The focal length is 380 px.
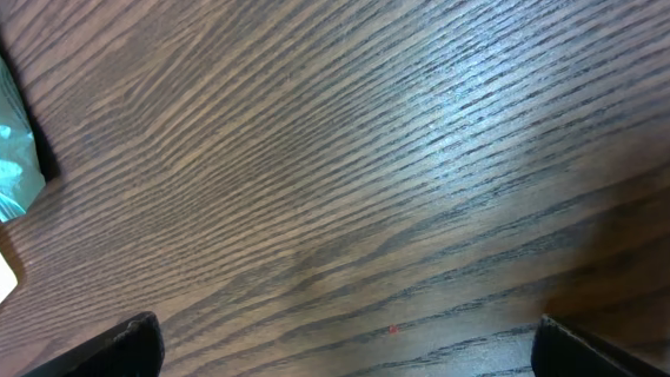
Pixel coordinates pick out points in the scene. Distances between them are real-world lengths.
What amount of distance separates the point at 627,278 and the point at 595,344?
1.19 inches

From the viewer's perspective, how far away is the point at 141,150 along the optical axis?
0.547ft

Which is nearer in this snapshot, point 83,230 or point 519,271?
point 519,271

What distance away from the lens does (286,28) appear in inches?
4.98

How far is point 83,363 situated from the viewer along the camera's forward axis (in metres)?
0.068

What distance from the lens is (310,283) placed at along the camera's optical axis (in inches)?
5.36

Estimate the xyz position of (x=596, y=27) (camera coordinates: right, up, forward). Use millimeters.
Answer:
(62, 38, 89)

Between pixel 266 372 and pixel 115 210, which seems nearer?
pixel 266 372

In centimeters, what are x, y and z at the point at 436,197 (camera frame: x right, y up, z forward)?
(3.0, -0.3, 11.2)

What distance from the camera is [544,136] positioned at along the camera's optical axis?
97 mm

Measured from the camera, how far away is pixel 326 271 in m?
0.132

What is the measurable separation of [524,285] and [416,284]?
0.102 ft

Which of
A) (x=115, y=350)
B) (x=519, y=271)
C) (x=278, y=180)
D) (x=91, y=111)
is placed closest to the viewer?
(x=115, y=350)

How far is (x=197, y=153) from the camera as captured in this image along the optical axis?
0.152 m

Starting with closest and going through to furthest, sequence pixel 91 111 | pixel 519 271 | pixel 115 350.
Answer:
pixel 115 350 < pixel 519 271 < pixel 91 111

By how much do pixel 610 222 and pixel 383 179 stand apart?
61mm

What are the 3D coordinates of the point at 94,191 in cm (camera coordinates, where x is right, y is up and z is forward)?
(-11.6, -0.1, 18.6)

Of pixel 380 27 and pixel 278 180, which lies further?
pixel 278 180

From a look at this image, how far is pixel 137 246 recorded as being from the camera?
177 mm

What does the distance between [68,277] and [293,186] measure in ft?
0.511

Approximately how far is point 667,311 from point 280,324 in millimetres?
118

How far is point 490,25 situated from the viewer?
0.099 meters

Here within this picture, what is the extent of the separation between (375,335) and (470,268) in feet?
0.134
